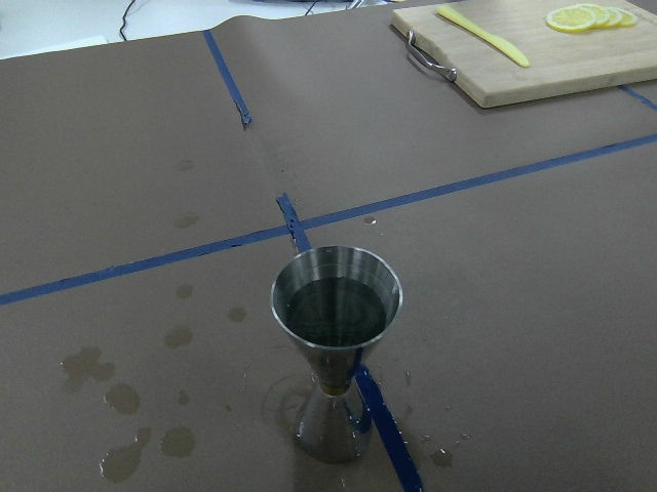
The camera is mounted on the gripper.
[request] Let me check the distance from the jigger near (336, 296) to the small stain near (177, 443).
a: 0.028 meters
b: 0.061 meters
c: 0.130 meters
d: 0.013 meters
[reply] c
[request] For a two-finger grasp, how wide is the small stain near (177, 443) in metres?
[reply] 0.018 meters.
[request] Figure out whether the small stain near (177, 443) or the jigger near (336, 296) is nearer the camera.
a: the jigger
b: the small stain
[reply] a
